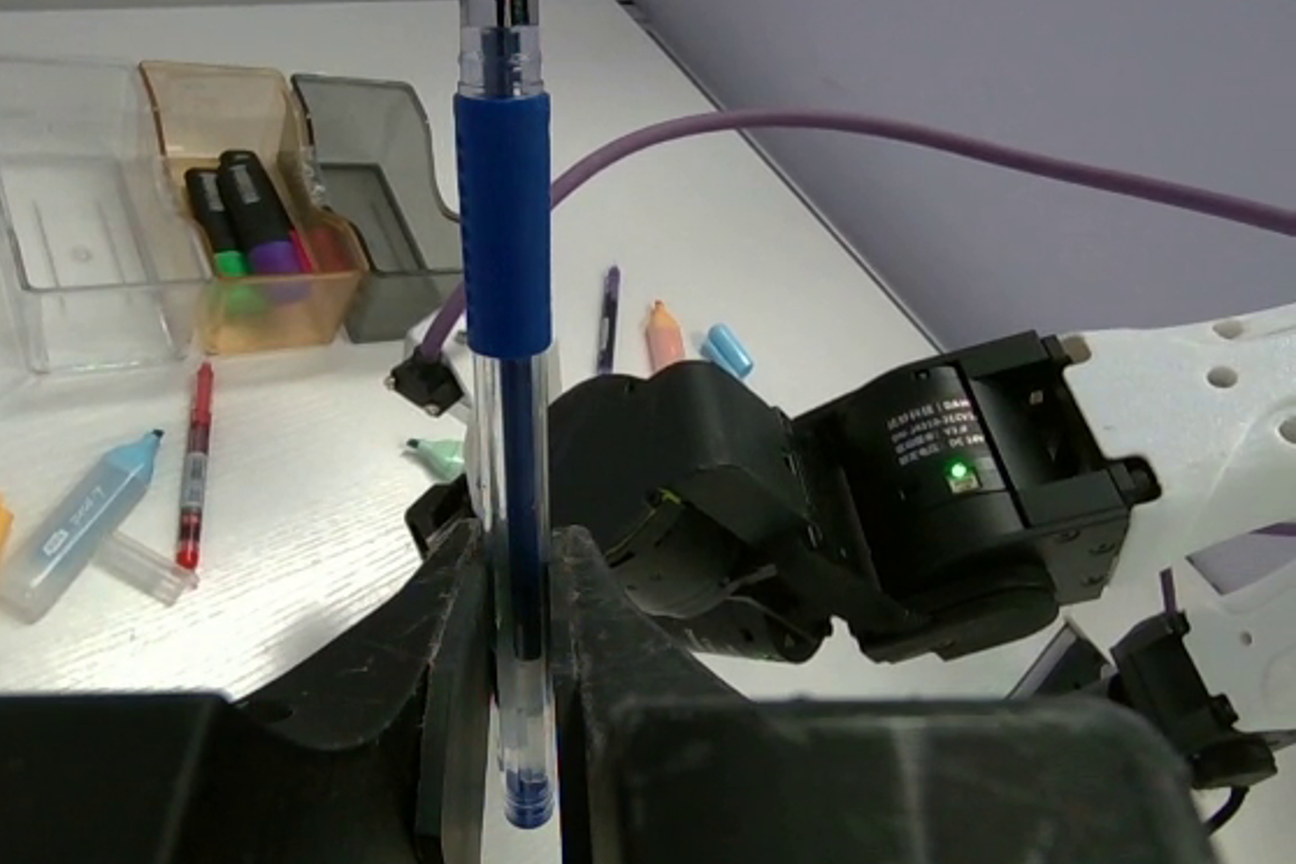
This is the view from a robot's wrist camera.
Q1. Work out how long the light-blue highlighter is.
A1. About 0.102 m.

Q2. Would the light-blue highlighter go between two walls 0.04 m apart? Write 1 for yes and 0 for no.
A2. 1

Q3. How far would I have to move to get from the blue pen @ x=502, y=221 to the light-blue highlighter @ x=89, y=519 in a straight line?
A3. About 0.359 m.

Q4. Which one's nearer, the blue pen or the light-blue highlighter?
A4. The blue pen.

